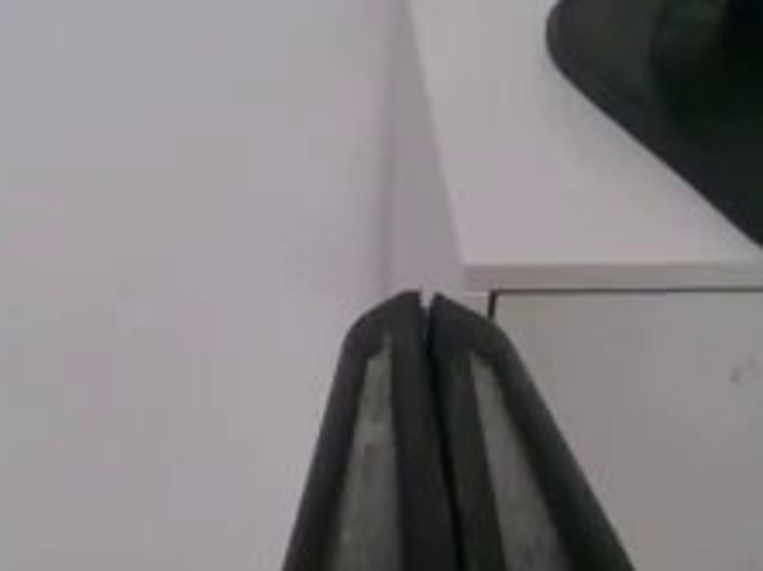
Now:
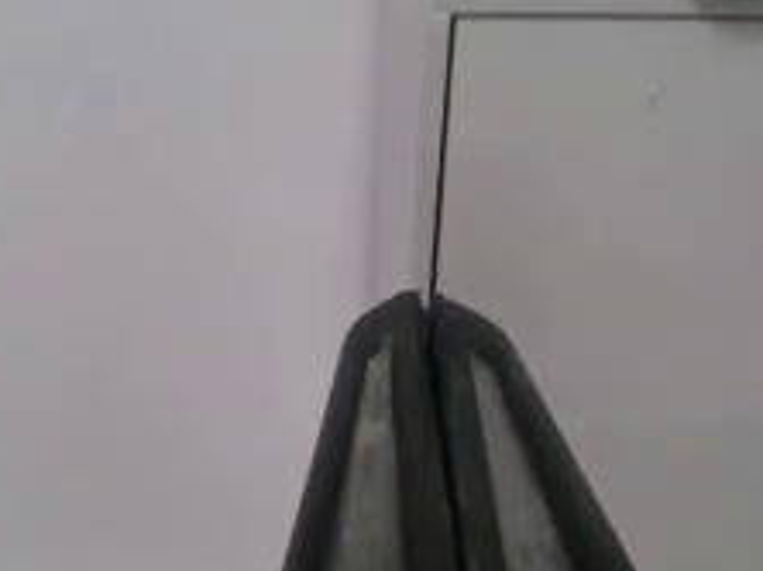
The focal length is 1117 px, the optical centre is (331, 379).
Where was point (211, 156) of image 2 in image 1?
[197, 316]
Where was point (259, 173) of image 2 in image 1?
[251, 333]
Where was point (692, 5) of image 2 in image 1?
out of view
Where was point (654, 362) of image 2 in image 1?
out of view
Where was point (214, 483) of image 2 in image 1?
out of view
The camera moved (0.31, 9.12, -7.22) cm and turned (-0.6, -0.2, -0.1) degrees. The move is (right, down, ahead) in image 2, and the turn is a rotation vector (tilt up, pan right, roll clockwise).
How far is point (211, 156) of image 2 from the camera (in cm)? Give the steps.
Match in image 1: (197, 316)
Lens distortion: small
Corrected for the turn = (197, 316) rotated by (0.6, 0.2, 0.1) degrees = (201, 304)
Disparity in y = 304 − 156 = 148 px
Pixels from centre = 304 − 379 = -75 px
Depth = (focal length × move down − pixels from centre × move ahead) ÷ disparity = (1117 × 9.12 − (-75) × (-7.22)) ÷ 148 = (10187.04 − 541.5) ÷ 148 = 9645.54 ÷ 148 = 65.2 cm
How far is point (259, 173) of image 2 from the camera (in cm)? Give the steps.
Match in image 1: (251, 333)
Lens distortion: small
Corrected for the turn = (251, 333) rotated by (0.6, 0.2, 0.1) degrees = (255, 321)
Disparity in y = 321 − 173 = 148 px
Pixels from centre = 321 − 379 = -58 px
Depth = (focal length × move down − pixels from centre × move ahead) ÷ disparity = (1117 × 9.12 − (-58) × (-7.22)) ÷ 148 = (10187.04 − 418.76) ÷ 148 = 9768.28 ÷ 148 = 66.0 cm
